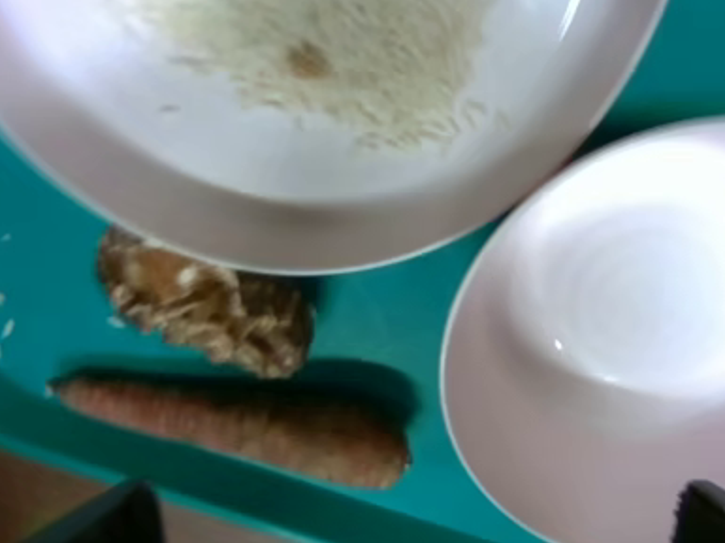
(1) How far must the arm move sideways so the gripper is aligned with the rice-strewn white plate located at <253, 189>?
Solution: To line the gripper up with the rice-strewn white plate located at <253, 189>, it needs to move 4.7cm to the left.
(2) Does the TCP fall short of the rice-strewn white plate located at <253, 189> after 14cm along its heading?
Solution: no
